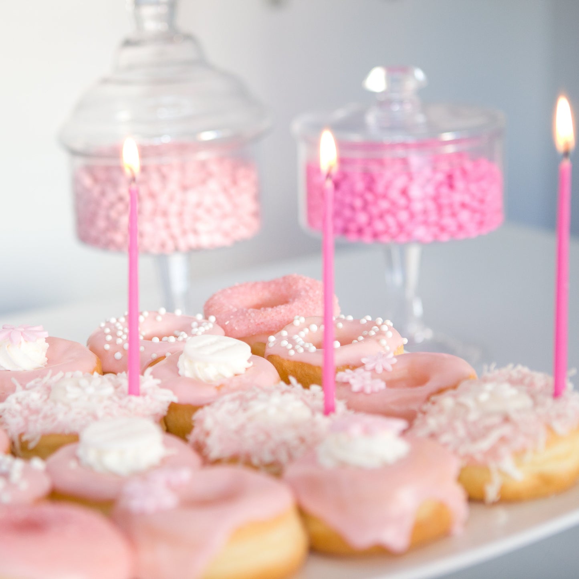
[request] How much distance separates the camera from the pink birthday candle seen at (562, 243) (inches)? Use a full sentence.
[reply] Seen from the camera, the pink birthday candle seen at (562, 243) lies at a depth of 22.5 inches.
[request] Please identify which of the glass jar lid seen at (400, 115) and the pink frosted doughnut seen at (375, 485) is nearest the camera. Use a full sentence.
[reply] Between the pink frosted doughnut seen at (375, 485) and the glass jar lid seen at (400, 115), the nearer to the camera turns out to be the pink frosted doughnut.
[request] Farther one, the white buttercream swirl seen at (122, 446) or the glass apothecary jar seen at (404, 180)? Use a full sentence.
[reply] Between the glass apothecary jar seen at (404, 180) and the white buttercream swirl seen at (122, 446), the one that lies farther from the camera is the glass apothecary jar.
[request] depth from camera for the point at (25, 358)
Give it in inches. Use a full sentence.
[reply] Along the camera's viewing axis, the point at (25, 358) is 26.1 inches out.
